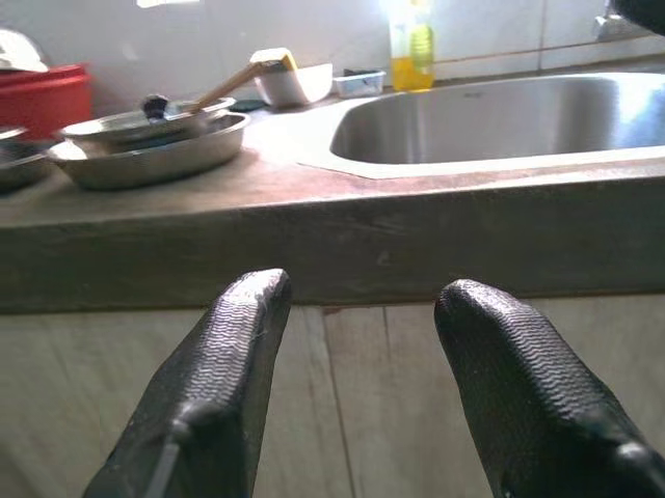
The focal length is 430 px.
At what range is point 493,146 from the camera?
2.411 feet

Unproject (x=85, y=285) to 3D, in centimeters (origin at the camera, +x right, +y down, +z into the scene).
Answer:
(-19.7, 3.2, 32.9)

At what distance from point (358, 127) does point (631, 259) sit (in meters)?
0.444

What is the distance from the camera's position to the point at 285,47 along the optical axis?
767mm

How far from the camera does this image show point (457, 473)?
0.419m

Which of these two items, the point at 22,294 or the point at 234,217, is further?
the point at 22,294

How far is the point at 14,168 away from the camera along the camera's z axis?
40.3 cm

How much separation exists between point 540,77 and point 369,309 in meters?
0.572

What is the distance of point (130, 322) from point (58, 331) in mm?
79

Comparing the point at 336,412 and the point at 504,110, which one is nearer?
the point at 336,412

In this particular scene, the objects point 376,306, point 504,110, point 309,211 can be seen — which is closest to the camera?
point 309,211

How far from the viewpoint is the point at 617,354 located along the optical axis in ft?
1.087

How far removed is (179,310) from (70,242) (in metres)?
0.097

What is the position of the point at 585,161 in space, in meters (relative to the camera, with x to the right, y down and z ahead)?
(0.166, -0.056, 0.279)

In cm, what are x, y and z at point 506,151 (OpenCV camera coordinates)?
(29.7, -16.2, 73.4)

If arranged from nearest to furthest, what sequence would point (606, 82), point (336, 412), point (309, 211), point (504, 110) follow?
point (309, 211) < point (336, 412) < point (606, 82) < point (504, 110)

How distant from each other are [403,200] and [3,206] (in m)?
0.349

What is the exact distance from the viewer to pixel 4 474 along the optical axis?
0.504 m

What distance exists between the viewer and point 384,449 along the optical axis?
1.358 feet

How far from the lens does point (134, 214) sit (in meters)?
0.301

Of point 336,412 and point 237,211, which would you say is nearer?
point 237,211

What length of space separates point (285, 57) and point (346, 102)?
0.384 ft

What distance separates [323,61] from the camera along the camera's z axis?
0.770 meters
